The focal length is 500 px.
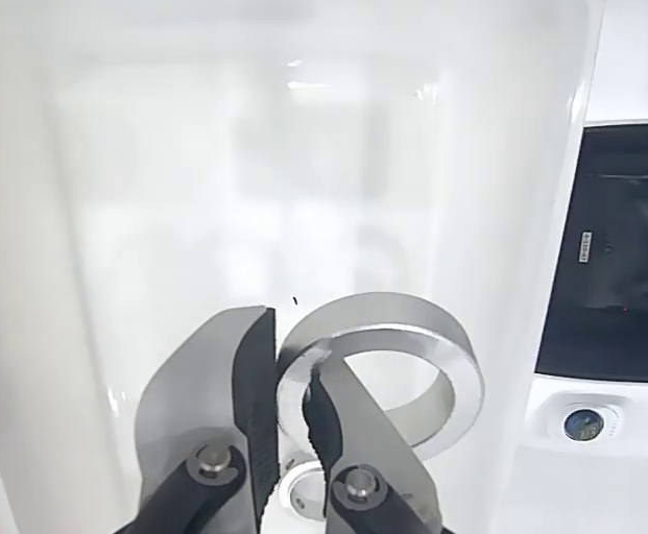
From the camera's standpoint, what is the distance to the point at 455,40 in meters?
0.226

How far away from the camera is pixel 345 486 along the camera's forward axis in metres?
0.085

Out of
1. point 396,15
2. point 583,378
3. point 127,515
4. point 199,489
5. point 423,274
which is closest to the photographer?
point 199,489

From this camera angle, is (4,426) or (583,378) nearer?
(4,426)

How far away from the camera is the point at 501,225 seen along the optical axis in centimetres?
24.5

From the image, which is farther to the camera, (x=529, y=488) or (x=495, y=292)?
(x=529, y=488)

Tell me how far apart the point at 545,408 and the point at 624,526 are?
92.7 centimetres

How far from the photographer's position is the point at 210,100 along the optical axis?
22.8 centimetres

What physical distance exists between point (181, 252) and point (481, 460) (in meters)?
0.196

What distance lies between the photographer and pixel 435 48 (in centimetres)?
22.6

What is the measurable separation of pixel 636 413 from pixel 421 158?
58.0cm

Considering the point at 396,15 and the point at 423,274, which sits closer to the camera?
the point at 396,15

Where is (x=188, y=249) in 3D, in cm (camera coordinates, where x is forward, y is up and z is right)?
(24.4, 0.9, -6.6)

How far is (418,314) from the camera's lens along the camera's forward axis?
4.74 inches

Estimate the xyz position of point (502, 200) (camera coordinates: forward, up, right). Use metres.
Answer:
(0.243, 0.030, 0.082)

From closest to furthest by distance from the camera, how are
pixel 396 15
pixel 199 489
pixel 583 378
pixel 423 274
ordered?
pixel 199 489 < pixel 396 15 < pixel 423 274 < pixel 583 378

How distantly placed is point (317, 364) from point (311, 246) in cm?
13.2

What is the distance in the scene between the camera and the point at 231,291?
9.85 inches

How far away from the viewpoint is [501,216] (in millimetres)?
245

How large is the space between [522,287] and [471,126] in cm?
8.0

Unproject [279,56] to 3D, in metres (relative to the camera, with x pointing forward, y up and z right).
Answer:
(0.225, 0.087, -0.019)

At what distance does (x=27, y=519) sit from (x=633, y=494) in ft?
4.647

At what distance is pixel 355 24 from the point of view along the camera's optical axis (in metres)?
0.223
